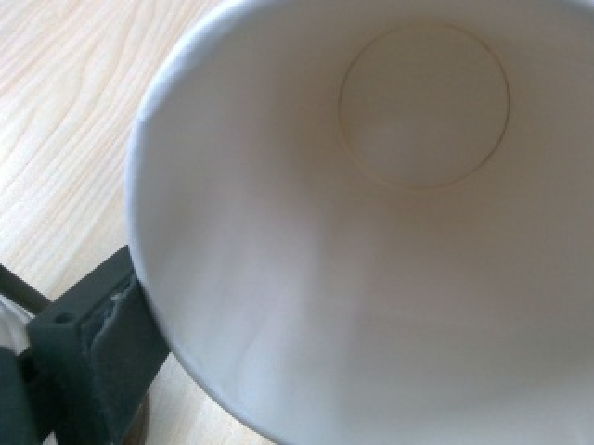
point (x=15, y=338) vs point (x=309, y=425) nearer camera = point (x=309, y=425)
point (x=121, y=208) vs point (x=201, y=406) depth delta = 0.053 m
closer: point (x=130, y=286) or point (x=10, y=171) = point (x=130, y=286)
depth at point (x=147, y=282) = 0.075 m
